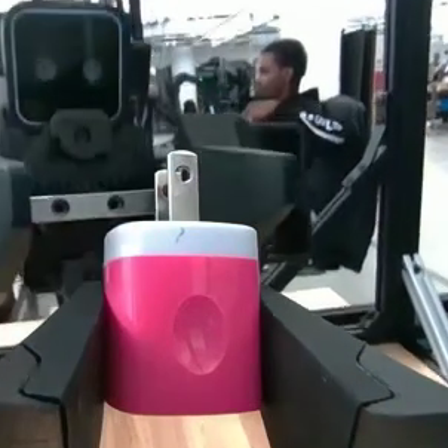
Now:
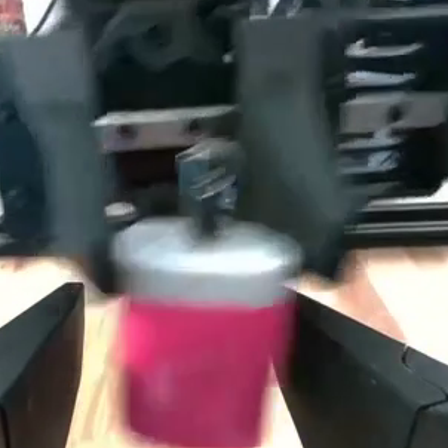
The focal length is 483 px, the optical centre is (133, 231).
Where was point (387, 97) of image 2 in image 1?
hidden
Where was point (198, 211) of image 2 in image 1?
moved
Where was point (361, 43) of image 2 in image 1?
hidden
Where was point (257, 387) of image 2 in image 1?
moved
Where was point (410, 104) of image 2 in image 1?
hidden
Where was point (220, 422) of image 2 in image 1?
moved
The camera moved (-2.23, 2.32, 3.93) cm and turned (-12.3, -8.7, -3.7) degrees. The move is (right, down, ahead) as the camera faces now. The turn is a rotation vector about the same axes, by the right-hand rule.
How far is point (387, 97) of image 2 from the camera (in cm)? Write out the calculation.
In image 1: hidden, so can't triangulate
Depth by eye ≈ 14.6 cm
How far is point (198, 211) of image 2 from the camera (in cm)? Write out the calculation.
In image 1: it moved, so can't triangulate
Depth by eye ≈ 7.9 cm
